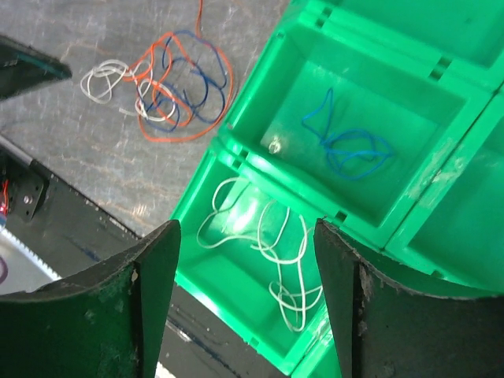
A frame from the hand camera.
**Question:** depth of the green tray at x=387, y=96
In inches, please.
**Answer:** 10.6 in

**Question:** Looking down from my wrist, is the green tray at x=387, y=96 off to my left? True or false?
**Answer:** false

